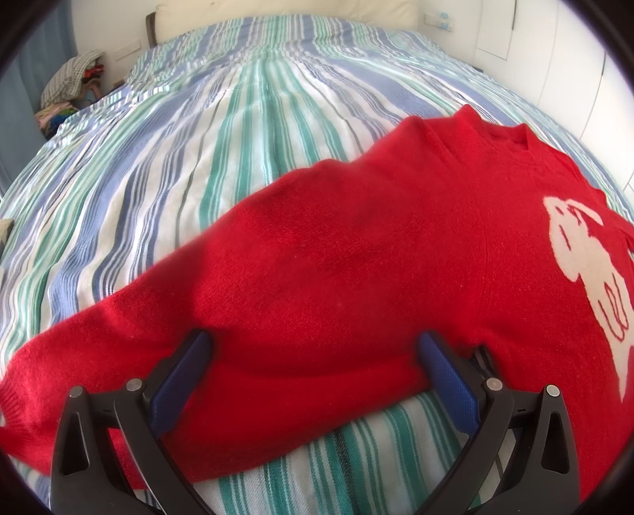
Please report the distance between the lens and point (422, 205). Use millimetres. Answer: 111 millimetres
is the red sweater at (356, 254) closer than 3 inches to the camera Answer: no
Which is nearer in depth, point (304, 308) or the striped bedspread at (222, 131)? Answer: point (304, 308)
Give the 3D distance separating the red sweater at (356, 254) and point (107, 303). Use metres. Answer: 0.108 metres
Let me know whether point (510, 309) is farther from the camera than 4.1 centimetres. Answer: yes
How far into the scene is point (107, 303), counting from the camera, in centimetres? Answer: 7.8 centimetres
